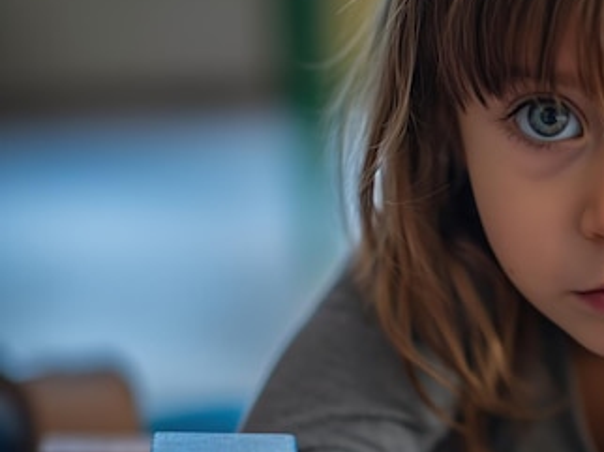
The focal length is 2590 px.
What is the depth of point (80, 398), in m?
1.06
